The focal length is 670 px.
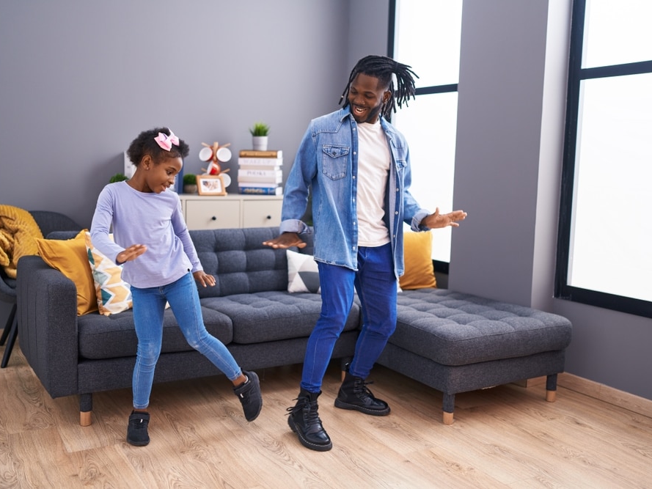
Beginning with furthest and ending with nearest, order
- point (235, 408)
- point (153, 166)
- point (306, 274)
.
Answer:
point (306, 274) > point (235, 408) > point (153, 166)

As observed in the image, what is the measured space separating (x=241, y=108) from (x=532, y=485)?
3365 millimetres

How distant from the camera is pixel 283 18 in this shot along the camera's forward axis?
4.93 meters

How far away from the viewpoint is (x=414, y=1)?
4.63m

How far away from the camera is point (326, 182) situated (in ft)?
8.79

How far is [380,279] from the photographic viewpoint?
280 cm

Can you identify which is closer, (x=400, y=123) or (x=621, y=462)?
(x=621, y=462)

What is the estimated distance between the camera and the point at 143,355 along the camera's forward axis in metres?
2.61

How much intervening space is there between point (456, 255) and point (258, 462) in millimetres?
1921

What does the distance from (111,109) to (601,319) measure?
3.22 meters

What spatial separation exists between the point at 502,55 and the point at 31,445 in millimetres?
2919

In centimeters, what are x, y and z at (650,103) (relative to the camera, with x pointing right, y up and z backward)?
(153, 67, -312)

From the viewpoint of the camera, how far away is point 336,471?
8.01 ft

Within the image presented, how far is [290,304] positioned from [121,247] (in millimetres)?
1157

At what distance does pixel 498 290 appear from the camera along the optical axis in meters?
3.67

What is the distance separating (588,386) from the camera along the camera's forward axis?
11.0 feet

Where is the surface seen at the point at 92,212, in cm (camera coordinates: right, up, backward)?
(-152, 21, -437)

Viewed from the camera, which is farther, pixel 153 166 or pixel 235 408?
pixel 235 408

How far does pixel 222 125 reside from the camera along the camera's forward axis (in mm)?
4774

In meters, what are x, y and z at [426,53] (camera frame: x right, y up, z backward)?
(0.69, 1.31, -4.56)

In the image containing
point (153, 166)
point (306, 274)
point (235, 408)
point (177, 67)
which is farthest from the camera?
point (177, 67)

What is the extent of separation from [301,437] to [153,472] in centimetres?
59
